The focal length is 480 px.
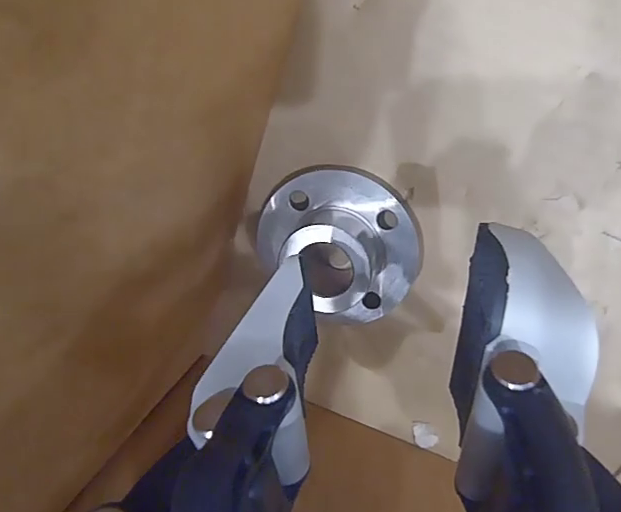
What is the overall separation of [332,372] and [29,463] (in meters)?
0.10

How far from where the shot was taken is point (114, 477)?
0.15 m

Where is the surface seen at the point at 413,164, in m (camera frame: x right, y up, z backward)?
(0.032, 0.029, -0.153)

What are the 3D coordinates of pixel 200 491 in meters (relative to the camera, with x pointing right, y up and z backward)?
(-0.016, -0.034, -0.072)

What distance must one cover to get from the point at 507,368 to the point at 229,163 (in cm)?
10.1

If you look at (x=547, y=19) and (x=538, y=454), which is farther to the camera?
(x=547, y=19)

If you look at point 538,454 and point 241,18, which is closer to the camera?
point 538,454

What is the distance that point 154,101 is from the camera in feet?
0.33

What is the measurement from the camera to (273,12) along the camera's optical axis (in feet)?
0.43

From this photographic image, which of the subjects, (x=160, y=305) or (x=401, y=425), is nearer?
(x=160, y=305)

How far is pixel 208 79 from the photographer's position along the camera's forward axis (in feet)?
0.38

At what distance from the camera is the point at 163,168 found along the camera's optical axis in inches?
4.53

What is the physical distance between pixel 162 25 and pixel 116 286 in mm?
58

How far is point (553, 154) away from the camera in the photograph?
5.45 inches

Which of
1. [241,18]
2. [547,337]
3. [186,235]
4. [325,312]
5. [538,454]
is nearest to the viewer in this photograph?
[538,454]

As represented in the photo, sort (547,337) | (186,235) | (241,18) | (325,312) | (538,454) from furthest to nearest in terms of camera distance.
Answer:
(325,312) > (186,235) > (241,18) > (547,337) > (538,454)

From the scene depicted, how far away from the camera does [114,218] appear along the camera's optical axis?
0.11 metres

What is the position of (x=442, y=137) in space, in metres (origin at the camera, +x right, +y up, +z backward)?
(0.040, 0.037, -0.147)

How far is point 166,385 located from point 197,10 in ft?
0.41

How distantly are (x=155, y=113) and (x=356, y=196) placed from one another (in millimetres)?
71

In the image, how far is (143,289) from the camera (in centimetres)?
13.2

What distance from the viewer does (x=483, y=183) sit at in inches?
5.83
